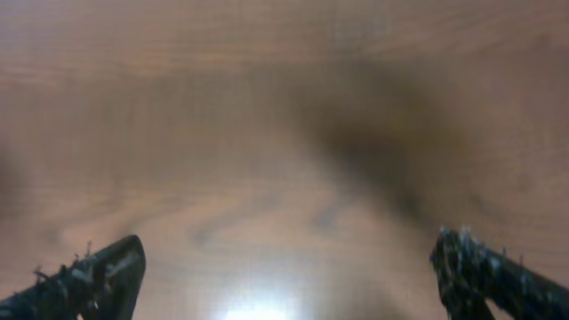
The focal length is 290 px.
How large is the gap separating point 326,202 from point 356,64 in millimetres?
186

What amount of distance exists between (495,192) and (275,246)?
25.0cm

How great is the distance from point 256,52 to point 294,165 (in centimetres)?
17.1

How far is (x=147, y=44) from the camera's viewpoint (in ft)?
1.387

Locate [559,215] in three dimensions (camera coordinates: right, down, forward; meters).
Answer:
(0.291, 0.060, 0.300)

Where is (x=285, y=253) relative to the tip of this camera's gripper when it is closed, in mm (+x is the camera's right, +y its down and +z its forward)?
(5, 70, 224)

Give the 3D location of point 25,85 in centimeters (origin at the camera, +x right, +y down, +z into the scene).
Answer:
(-38.1, -10.8, 42.5)

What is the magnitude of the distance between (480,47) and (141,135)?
0.454 meters

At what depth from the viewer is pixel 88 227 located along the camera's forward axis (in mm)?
352

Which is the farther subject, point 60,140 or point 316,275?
point 60,140

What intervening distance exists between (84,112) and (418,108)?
1.460ft

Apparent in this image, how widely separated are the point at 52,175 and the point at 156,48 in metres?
0.223

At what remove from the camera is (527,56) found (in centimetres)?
35.5

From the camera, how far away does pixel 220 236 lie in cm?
33.2

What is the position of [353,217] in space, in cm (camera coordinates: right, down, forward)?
(8.0, 6.6, 32.3)

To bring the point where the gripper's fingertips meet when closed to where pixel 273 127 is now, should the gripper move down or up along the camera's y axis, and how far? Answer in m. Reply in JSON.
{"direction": "up", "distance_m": 0.074}

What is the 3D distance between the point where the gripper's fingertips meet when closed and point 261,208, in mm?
244

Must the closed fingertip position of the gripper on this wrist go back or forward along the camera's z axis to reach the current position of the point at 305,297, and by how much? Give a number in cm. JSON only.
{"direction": "forward", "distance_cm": 20.9}

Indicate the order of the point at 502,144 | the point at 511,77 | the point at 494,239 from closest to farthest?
1. the point at 494,239
2. the point at 502,144
3. the point at 511,77

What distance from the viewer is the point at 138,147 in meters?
0.376

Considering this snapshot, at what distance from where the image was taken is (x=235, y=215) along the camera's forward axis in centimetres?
33.7

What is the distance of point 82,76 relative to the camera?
1.375ft

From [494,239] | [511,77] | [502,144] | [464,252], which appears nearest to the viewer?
[464,252]

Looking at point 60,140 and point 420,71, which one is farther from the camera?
point 60,140

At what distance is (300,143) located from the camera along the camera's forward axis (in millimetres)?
354

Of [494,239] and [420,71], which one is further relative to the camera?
[420,71]

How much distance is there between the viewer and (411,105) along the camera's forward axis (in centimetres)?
35.3
